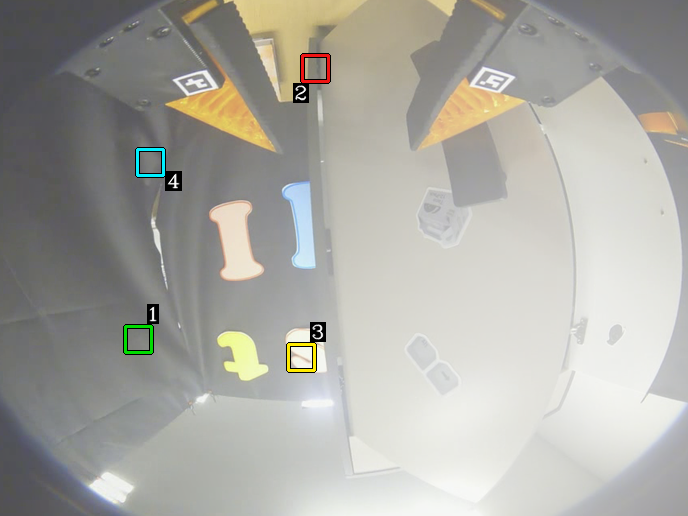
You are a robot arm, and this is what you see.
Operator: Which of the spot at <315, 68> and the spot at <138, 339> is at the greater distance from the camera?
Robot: spot at <138, 339>
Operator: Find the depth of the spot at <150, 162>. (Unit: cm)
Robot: 69.3
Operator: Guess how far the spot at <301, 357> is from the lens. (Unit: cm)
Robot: 90.2
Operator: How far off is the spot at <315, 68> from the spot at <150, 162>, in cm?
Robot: 78.0
